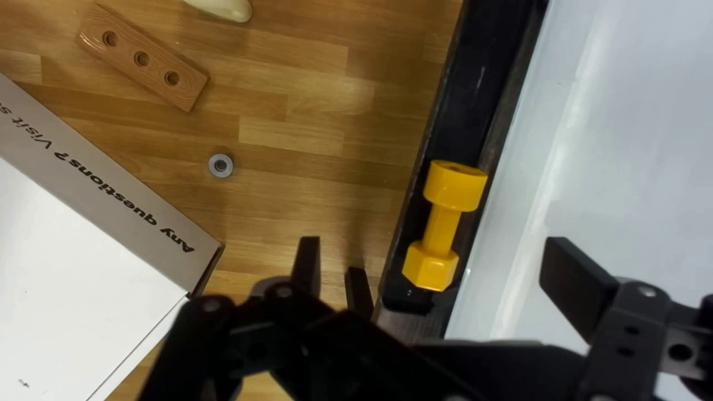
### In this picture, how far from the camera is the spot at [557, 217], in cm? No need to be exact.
The depth is 23cm.

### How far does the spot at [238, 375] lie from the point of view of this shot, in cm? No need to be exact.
The depth is 11cm.

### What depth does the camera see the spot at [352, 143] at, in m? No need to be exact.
The camera is 0.44m from the spot at [352, 143].

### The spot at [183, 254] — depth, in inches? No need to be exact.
Its depth is about 15in.

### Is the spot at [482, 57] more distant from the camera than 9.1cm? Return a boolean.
true

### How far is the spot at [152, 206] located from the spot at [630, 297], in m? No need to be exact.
~0.41m

